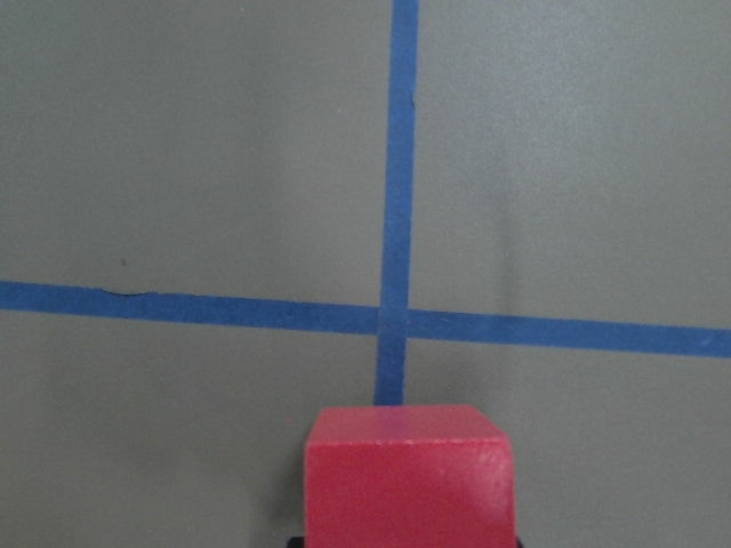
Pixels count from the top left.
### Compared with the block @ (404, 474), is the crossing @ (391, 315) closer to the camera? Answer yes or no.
No.

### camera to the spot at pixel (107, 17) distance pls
It's roughly 20.1 centimetres from the lens.

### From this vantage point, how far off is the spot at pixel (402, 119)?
Approximately 19.5 centimetres.

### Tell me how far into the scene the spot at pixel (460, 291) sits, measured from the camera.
I'd say 18.7 centimetres.

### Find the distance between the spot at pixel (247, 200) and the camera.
It's 19.2 centimetres away.

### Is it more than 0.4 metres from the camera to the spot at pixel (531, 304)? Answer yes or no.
No.

